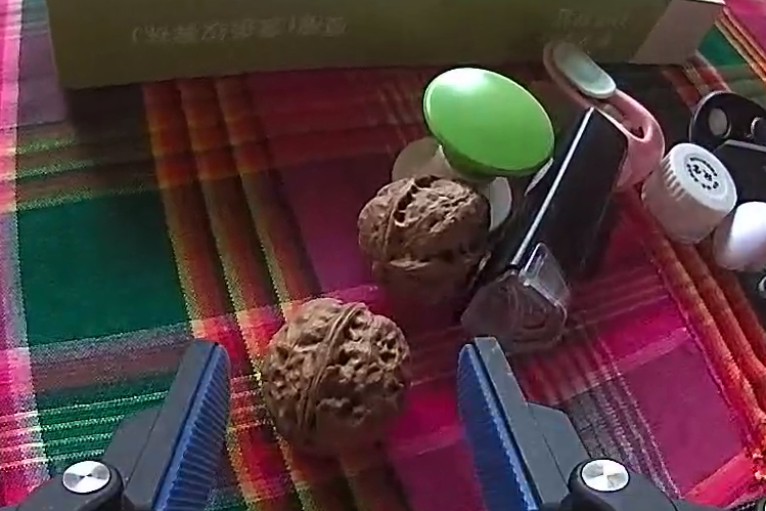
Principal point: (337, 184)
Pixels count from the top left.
Input: Give the walnut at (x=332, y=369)'s coordinates in the camera frame, in centimeters, with axes x right, y down, z forward.
Output: (-0.2, 3.1, 10.8)
